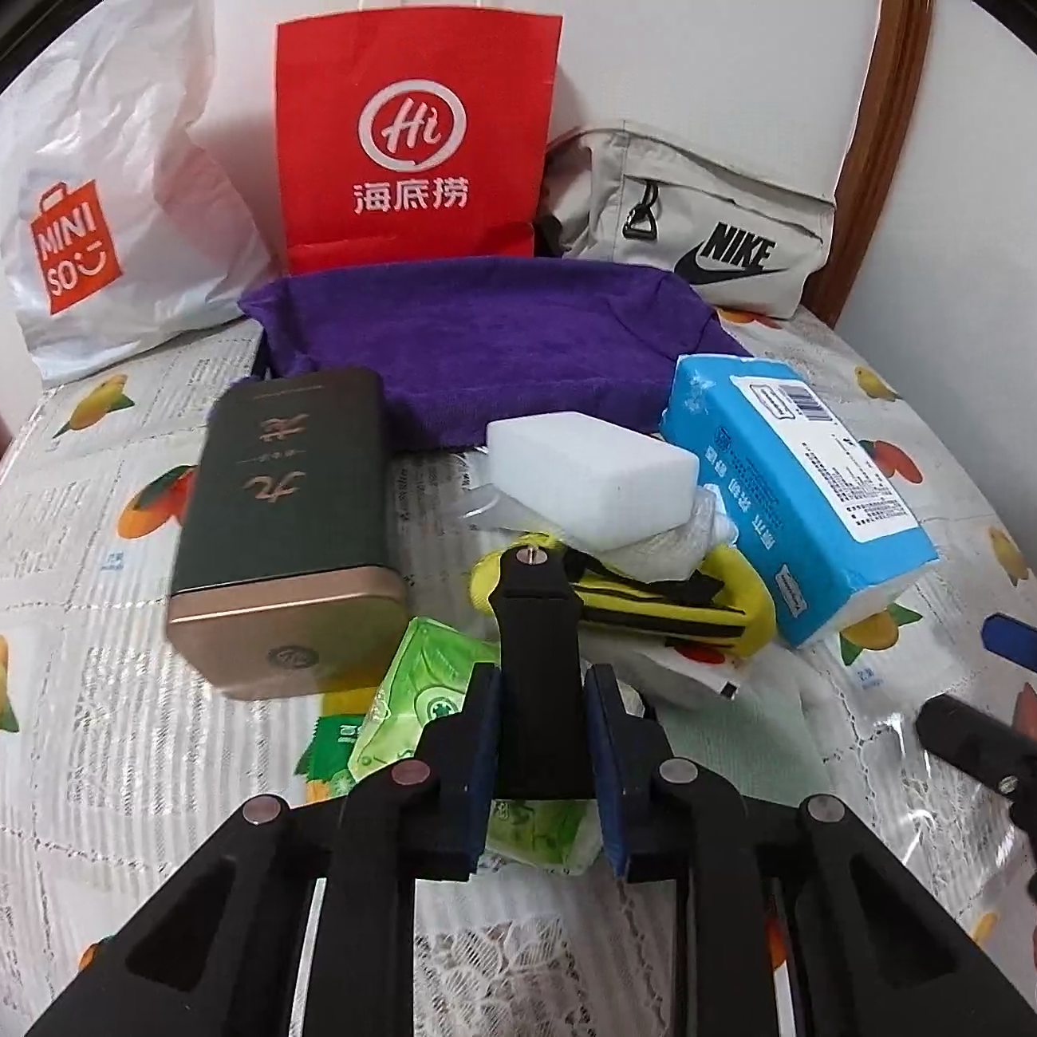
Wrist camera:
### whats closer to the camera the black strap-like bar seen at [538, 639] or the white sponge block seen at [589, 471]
black strap-like bar

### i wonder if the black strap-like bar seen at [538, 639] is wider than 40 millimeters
no

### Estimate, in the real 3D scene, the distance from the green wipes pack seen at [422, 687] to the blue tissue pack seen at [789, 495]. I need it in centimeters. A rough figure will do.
17

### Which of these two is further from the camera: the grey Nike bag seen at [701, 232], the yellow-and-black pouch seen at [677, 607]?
grey Nike bag

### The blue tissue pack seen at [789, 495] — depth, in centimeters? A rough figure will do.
19

